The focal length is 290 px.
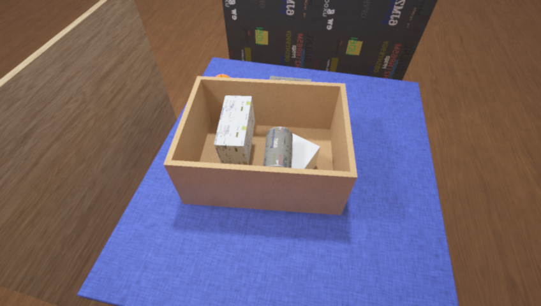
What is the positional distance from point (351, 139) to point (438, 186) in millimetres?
1135

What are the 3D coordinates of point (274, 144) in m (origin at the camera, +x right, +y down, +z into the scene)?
(0.010, -0.020, 0.660)

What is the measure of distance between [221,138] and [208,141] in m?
0.21

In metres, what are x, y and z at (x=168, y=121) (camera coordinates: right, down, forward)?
(-0.503, -0.155, 1.406)

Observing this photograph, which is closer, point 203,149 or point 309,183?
point 309,183

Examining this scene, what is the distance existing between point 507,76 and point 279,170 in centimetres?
234.8

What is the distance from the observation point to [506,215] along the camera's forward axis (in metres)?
1.40

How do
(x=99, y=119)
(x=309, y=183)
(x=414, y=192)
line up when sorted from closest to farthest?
(x=309, y=183), (x=414, y=192), (x=99, y=119)

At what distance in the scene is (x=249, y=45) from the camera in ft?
4.25

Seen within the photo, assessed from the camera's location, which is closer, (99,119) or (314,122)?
(314,122)

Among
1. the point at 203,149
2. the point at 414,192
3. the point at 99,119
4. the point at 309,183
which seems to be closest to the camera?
the point at 309,183

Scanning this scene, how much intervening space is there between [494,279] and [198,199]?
131.3cm

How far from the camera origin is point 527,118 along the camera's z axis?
5.978 ft

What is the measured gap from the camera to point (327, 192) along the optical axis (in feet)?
2.08

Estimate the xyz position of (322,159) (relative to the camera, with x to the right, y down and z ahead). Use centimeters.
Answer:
(14.8, 1.7, 81.6)

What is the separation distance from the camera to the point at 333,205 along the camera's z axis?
26.65 inches

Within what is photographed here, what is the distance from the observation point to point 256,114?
862 millimetres

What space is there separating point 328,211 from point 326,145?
221mm

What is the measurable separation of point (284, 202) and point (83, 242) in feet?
2.46

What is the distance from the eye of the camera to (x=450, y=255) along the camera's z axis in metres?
1.28

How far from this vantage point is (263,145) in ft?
2.78

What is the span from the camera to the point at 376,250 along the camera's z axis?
0.66 metres

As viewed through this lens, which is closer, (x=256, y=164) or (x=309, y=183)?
(x=309, y=183)
